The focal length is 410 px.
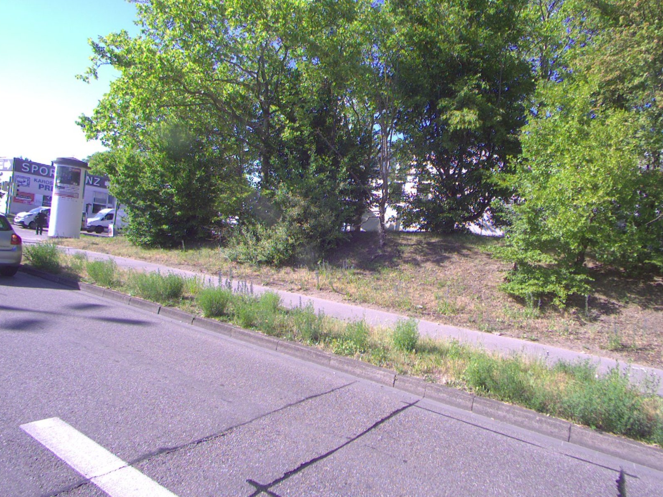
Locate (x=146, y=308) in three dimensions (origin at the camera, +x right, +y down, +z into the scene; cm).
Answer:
(-363, 115, 823)

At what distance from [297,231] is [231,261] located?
3.02 meters

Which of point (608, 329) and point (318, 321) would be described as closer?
point (318, 321)

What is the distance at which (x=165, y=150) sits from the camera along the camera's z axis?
1672 centimetres

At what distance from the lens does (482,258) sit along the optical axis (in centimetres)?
1252

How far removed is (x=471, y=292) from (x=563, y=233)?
2.66 meters

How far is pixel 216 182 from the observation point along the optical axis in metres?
15.2

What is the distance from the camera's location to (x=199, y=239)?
1794 cm

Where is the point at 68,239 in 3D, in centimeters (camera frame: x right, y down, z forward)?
(-1321, -42, 2145)

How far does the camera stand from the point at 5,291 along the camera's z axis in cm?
836

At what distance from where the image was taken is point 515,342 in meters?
7.77

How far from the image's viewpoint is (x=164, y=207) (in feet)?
56.6

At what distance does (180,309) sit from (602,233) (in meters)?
10.1

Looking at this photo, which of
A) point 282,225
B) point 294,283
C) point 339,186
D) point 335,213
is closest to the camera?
point 294,283

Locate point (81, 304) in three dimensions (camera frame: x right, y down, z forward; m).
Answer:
(-4.77, 1.04, 8.10)

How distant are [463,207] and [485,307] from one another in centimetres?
599

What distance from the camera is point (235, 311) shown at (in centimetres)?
710

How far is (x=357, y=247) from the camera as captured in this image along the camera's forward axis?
14764 millimetres

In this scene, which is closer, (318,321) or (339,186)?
(318,321)

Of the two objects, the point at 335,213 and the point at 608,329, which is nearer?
the point at 608,329

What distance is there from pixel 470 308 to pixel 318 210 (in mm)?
6651

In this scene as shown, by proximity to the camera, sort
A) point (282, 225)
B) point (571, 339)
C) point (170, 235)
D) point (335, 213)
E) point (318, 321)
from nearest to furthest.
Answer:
point (318, 321)
point (571, 339)
point (282, 225)
point (335, 213)
point (170, 235)

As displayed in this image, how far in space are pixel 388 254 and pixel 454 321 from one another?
16.1 feet
